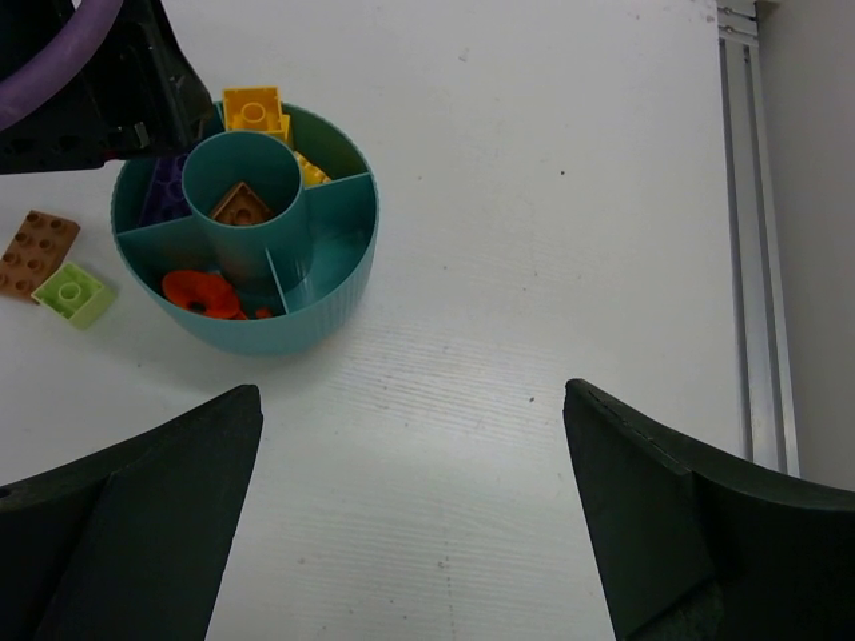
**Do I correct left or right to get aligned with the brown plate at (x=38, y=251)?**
left

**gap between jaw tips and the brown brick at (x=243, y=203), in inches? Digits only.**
8.9

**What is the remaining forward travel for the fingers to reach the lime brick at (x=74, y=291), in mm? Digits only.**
159

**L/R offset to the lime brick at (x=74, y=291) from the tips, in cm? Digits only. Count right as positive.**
-23.0

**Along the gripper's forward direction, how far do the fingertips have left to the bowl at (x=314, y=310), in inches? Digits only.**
4.6

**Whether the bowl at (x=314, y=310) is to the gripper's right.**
no

